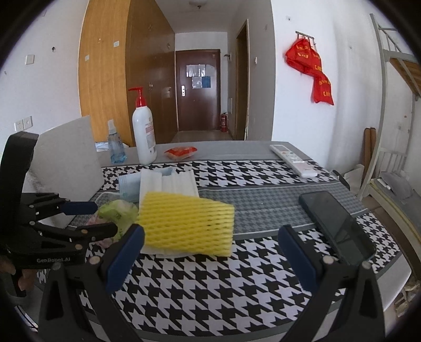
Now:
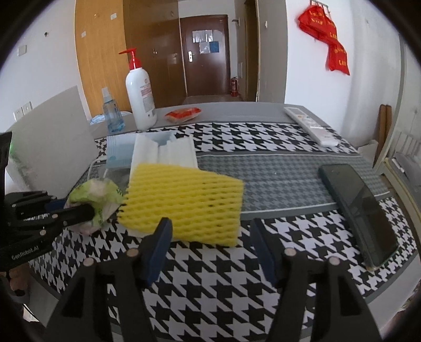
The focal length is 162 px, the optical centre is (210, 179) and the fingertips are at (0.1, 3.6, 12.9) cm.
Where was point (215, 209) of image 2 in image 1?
[212, 227]
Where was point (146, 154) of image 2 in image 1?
[152, 185]
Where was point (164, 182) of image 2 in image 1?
[170, 207]
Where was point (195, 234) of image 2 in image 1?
[197, 247]
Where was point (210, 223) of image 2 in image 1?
[209, 238]
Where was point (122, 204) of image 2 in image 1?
[134, 224]
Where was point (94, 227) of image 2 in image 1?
[113, 242]
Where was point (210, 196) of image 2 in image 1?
[208, 218]
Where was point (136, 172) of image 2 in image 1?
[145, 198]
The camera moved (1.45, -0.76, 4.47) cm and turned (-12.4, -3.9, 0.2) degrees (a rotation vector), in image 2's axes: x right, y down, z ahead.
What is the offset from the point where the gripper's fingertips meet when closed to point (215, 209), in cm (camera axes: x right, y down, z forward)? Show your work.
In image 1: (212, 227)
Lens distortion: too large to triangulate
Depth by eye ≈ 14.0 cm
Right of the camera = (x - centre x) · depth / focal length = (215 - 210) · 14.0 / 162 = 0.4 cm
Down from the camera = (y - centre y) · depth / focal length = (209 - 179) · 14.0 / 162 = 2.6 cm
From the fingertips = (right, down, depth) - fingertips = (0.4, 2.6, 14.0) - (0.1, 3.6, 12.9) = (0.3, -1.0, 1.1) cm
Would the fingertips close on that exact spot? maybe
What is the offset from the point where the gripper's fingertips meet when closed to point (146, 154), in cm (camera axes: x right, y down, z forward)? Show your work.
In image 1: (152, 185)
Lens distortion: too large to triangulate
Depth by eye ≈ 17.6 cm
Right of the camera ≈ -7.4 cm
Down from the camera ≈ -2.9 cm
From the fingertips = (right, down, depth) - fingertips = (-7.4, -2.9, 17.6) - (0.1, 3.6, 12.9) = (-7.5, -6.5, 4.7) cm
Would the fingertips close on that exact spot? no
